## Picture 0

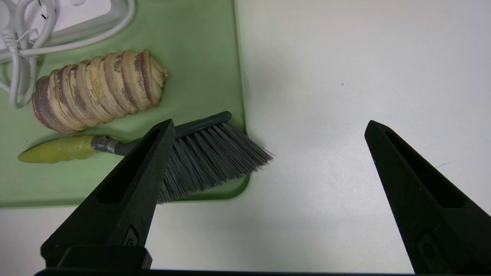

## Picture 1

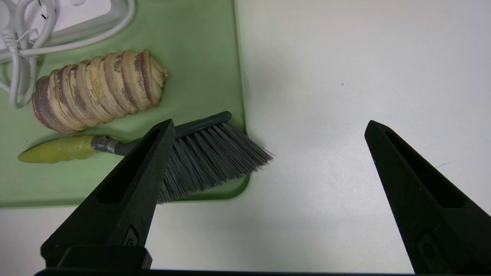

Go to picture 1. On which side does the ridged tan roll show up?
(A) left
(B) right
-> (A)
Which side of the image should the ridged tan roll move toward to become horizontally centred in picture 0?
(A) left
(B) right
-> (B)
